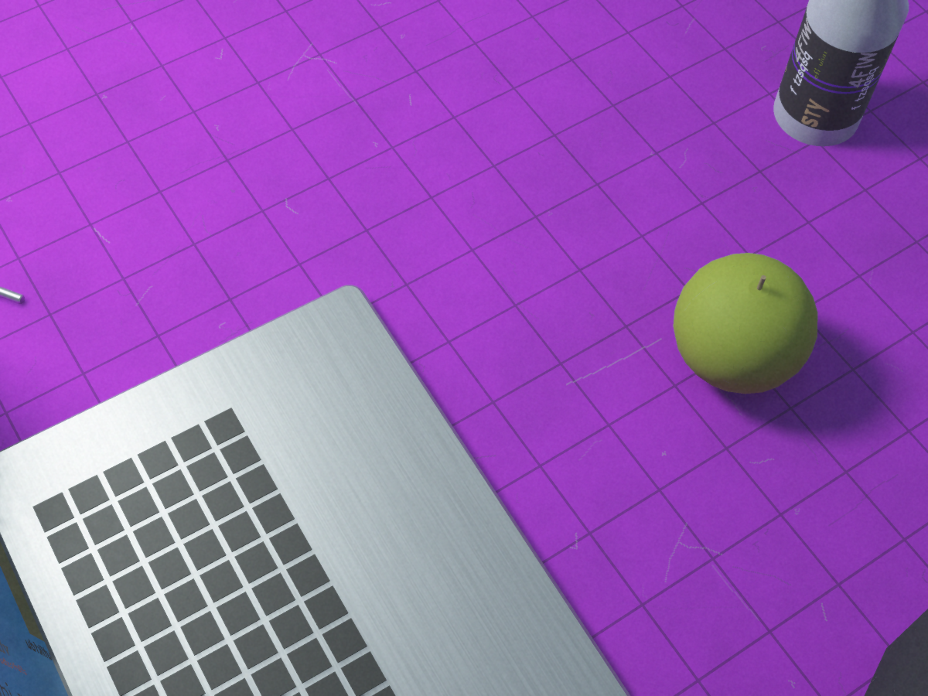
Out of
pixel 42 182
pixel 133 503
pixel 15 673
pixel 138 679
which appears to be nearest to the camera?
pixel 15 673

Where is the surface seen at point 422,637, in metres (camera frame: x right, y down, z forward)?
(-0.020, 0.140, 0.603)

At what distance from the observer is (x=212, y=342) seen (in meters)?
0.70

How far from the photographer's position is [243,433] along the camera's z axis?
0.66 meters

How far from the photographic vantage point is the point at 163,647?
1.962 ft

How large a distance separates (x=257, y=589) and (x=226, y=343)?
143 millimetres

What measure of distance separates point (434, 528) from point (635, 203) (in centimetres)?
24.4

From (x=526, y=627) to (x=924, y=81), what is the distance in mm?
449

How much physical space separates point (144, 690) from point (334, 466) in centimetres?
14.3

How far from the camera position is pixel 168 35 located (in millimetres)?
812

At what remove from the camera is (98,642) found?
59.9cm

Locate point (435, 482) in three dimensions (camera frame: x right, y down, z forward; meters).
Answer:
(-0.015, 0.069, 0.644)

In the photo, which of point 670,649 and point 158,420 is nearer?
point 670,649

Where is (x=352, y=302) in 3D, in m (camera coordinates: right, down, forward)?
(-0.062, -0.025, 0.698)

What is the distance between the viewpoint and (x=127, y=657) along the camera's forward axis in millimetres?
595

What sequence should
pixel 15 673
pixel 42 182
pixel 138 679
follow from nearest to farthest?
pixel 15 673, pixel 138 679, pixel 42 182

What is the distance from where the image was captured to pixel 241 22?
2.686 ft

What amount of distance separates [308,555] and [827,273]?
1.113 feet

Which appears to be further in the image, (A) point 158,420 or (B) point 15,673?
(A) point 158,420

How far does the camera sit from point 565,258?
2.393ft

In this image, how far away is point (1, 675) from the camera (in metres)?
0.51

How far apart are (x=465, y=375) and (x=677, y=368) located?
0.12 meters
